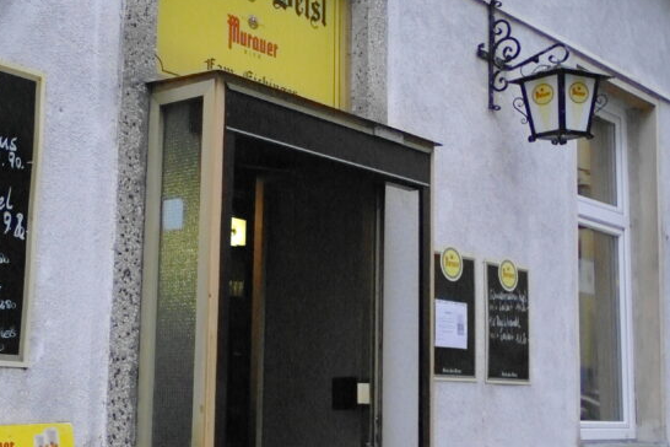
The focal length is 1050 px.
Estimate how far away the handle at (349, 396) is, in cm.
475.9
